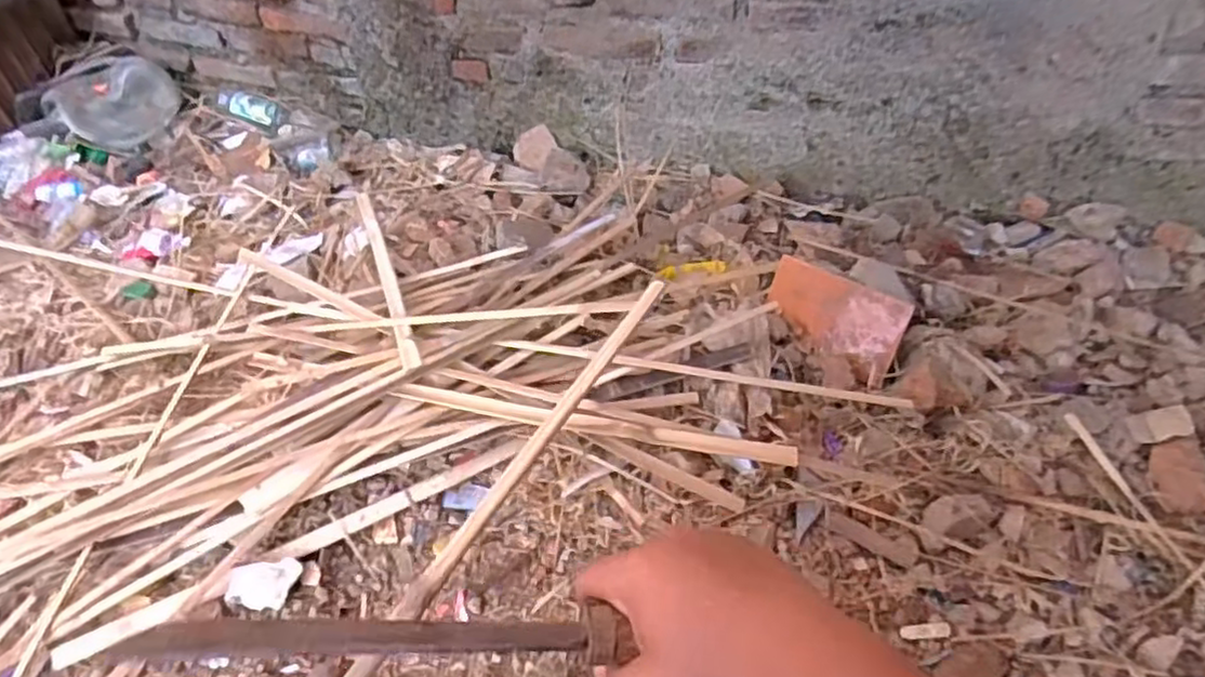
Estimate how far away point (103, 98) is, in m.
1.48
